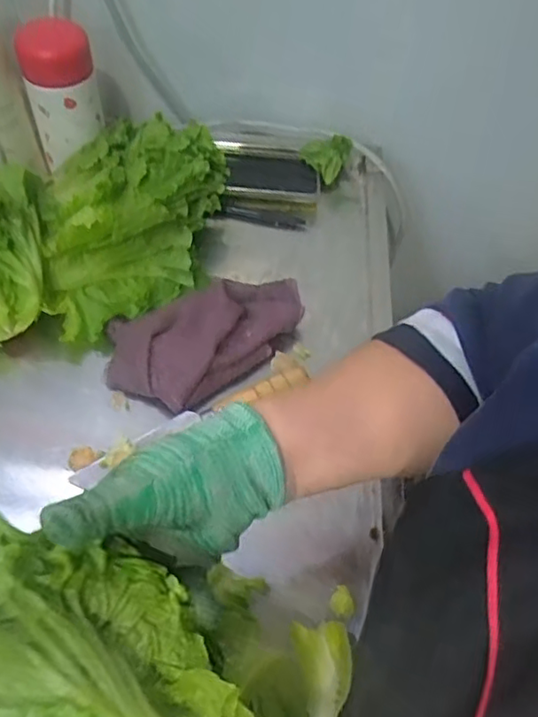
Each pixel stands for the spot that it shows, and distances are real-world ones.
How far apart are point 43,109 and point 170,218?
0.160 m

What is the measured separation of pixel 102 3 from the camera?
59.3cm

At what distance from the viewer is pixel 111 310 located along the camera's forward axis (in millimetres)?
550

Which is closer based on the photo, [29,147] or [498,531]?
[498,531]

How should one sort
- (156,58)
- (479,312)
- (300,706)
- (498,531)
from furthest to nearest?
(156,58) → (300,706) → (479,312) → (498,531)

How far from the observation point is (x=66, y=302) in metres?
0.548

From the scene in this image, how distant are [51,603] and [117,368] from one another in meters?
0.302

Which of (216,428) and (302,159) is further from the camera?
(302,159)

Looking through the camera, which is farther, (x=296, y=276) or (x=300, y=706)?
(x=296, y=276)

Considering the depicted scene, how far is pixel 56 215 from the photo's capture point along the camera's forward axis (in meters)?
0.550

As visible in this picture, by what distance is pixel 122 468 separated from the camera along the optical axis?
293 millimetres

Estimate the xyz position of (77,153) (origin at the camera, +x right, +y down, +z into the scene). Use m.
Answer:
(-0.194, -0.208, 0.624)

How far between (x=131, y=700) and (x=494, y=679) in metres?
0.133

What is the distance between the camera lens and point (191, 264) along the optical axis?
579 millimetres

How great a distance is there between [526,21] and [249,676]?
500 millimetres

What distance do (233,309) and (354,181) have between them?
0.278 m

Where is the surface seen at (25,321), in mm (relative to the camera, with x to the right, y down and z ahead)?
(-213, -32, 535)

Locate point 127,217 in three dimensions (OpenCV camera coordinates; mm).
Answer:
(-132, -132, 572)

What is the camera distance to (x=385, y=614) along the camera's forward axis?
0.275 metres

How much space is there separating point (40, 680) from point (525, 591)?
0.179 m

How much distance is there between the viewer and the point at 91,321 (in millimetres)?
545

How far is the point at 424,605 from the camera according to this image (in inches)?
10.28

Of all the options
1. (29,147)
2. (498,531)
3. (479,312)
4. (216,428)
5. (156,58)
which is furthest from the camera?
(156,58)
